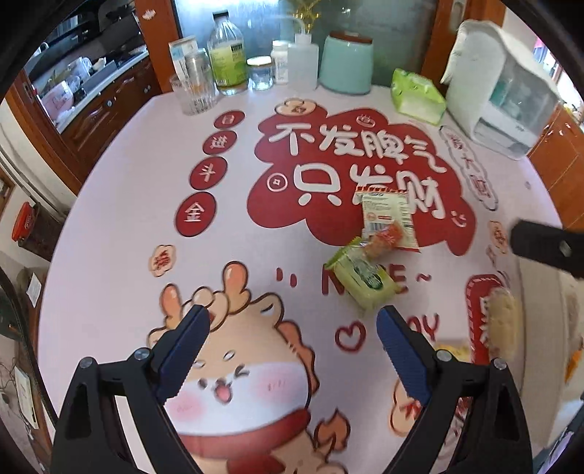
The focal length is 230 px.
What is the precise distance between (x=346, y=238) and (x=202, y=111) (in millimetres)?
355

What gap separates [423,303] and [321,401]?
137 mm

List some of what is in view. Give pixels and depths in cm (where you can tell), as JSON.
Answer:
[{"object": "squeeze bottle", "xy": [301, 60], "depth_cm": 31.6}, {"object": "green packet", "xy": [363, 277], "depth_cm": 19.1}, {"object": "ribbed glass", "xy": [192, 93]}, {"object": "green tissue pack", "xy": [416, 95], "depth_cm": 29.7}, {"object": "white labelled packet", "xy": [389, 215], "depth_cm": 22.2}, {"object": "teal canister", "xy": [345, 64], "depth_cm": 30.5}]

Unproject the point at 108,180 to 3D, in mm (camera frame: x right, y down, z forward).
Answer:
(-315, -115, 281)

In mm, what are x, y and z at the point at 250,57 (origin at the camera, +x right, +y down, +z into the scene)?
(-84, -397, 339)

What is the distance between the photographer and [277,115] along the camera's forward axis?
0.33 m

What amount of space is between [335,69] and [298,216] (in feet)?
1.07

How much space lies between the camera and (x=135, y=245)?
22.7 centimetres

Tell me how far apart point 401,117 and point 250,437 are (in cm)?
51.9

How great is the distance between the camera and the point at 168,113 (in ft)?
1.18

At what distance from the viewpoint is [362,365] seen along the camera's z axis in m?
0.17

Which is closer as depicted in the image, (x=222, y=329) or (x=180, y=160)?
(x=222, y=329)

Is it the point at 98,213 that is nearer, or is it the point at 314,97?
the point at 98,213

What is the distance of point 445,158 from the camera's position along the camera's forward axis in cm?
29.0

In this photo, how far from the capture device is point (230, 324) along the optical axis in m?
0.19

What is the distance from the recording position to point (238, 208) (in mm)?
244

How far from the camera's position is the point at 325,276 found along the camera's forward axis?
210 millimetres

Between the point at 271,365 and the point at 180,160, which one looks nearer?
the point at 271,365
